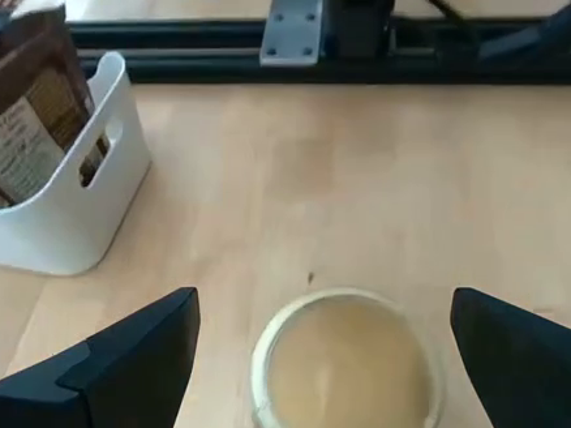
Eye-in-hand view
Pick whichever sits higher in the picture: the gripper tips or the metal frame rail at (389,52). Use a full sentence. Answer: The metal frame rail at (389,52) is higher in the picture.
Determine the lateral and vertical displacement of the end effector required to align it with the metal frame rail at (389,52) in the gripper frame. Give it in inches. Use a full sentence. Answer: In the plane perpendicular to the gripper's axis, the tool must move to align with the metal frame rail at (389,52) by 3.0 inches to the right and 3.2 inches up.
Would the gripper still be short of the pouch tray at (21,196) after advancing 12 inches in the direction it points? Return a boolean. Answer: false
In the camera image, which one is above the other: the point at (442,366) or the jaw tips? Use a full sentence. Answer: The jaw tips appear above the point at (442,366) in the camera image.
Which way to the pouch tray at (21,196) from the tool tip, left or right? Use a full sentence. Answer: With respect to the fingers, the pouch tray at (21,196) is located on the left.
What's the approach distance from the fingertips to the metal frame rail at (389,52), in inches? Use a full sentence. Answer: The forward offset of the metal frame rail at (389,52) from the gripper's fingertips along the gripper's pointing direction is 11.7 inches.
